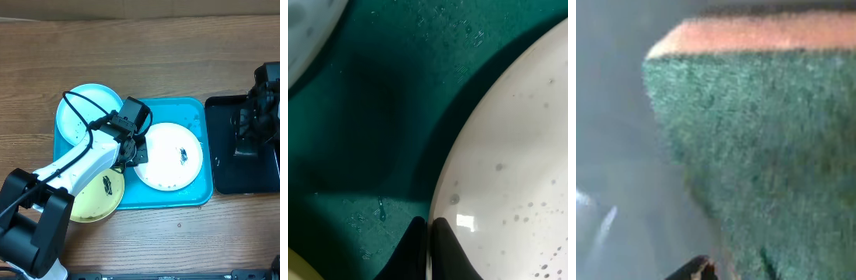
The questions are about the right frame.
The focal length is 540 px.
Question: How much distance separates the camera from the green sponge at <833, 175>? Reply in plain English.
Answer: 78mm from the camera.

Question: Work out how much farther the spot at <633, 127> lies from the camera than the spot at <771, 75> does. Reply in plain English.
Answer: The spot at <633, 127> is 45mm farther back.

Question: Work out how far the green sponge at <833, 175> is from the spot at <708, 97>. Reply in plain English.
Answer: roughly 21mm

